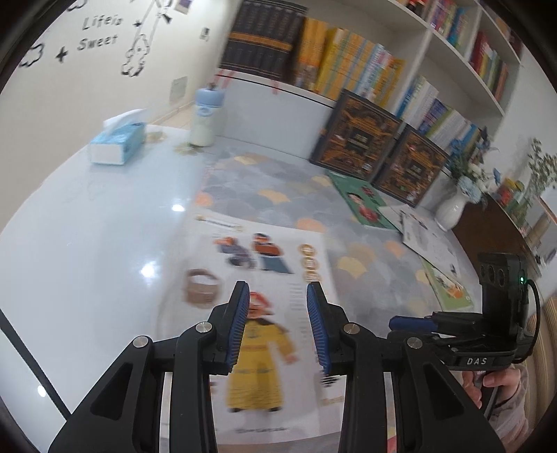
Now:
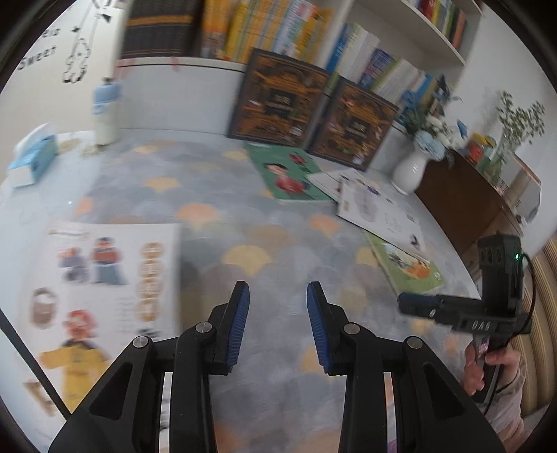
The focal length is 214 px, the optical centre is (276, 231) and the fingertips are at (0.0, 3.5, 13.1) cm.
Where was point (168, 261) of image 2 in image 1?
[322, 260]
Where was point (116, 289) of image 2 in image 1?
[284, 276]
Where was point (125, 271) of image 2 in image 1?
[288, 263]
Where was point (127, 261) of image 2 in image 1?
[288, 255]
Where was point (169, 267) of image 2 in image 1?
[323, 264]
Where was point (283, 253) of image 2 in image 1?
[373, 266]
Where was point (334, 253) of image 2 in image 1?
[403, 271]
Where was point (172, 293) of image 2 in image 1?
[331, 284]
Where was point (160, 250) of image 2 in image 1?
[313, 250]
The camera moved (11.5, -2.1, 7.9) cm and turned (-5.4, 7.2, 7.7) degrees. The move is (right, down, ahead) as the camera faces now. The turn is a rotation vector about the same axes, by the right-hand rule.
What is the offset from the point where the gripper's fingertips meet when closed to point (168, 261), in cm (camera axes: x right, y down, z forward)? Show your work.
In image 1: (322, 260)
Lens distortion: too large to triangulate
Depth: about 16.4 cm
Right of the camera: about -9.2 cm
Down from the camera: about 2.5 cm
From the fingertips = (right, down, depth) - fingertips = (-9.2, 2.5, 16.4) - (0.0, 3.5, 13.1) = (-9.2, -1.0, 3.3) cm
Would closing now pinch that exact spot? no
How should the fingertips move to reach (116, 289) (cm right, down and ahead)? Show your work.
In image 1: (284, 276)
Lens distortion: too large to triangulate
Depth: about 13.1 cm
Right of the camera: about -12.8 cm
Down from the camera: about 4.6 cm
From the fingertips = (right, down, depth) - fingertips = (-12.8, 4.6, 13.1) - (0.0, 3.5, 13.1) = (-12.8, 1.1, 0.0) cm
Would closing now pinch that exact spot? no
